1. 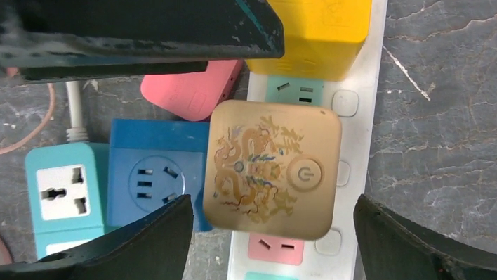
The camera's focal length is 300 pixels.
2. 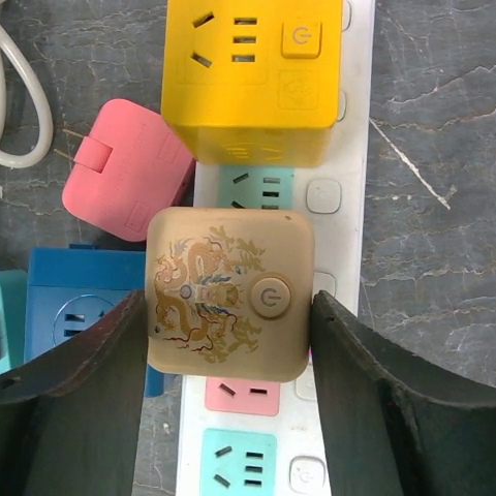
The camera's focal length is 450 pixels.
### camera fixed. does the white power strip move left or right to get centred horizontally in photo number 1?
left

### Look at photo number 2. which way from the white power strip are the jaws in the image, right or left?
left

